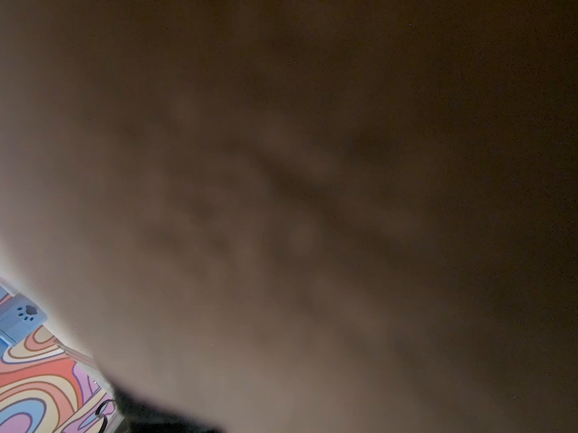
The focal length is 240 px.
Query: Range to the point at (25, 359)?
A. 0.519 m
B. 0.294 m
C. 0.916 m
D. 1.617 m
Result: A. 0.519 m
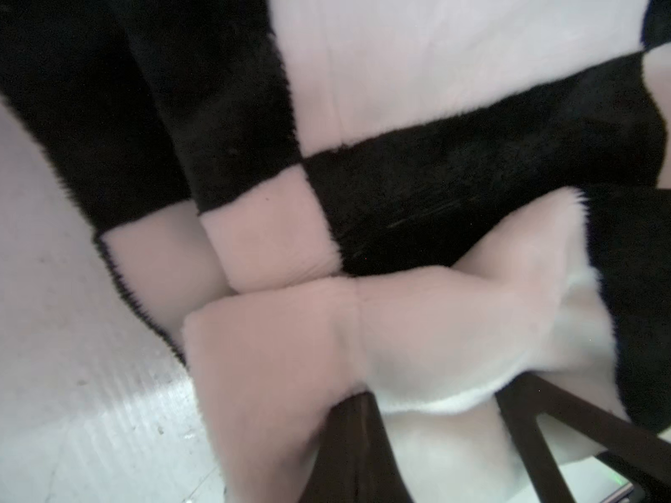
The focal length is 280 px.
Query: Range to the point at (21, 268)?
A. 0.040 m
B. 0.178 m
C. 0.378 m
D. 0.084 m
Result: D. 0.084 m
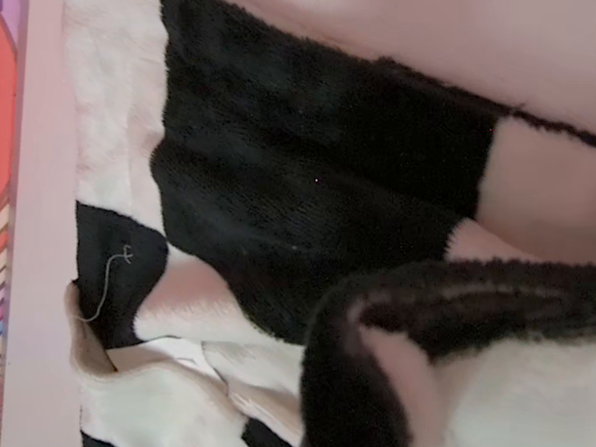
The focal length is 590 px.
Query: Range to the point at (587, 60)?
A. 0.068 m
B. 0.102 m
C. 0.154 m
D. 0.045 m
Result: C. 0.154 m
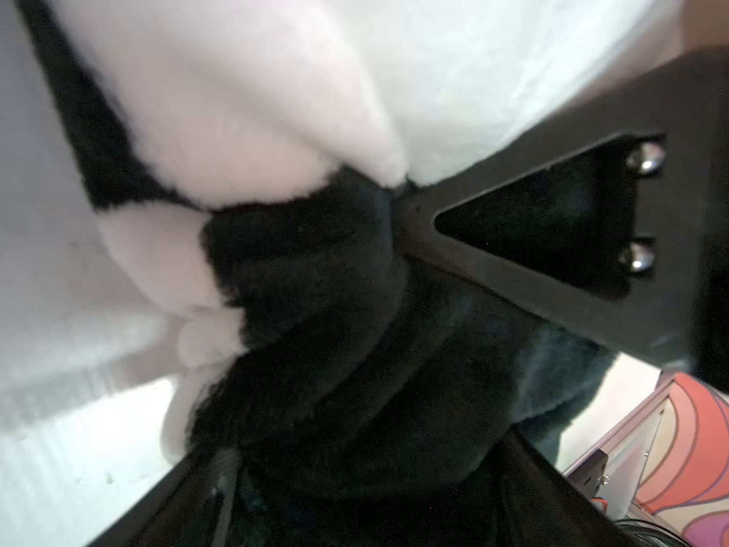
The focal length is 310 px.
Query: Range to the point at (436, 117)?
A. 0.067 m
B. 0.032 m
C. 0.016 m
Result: A. 0.067 m
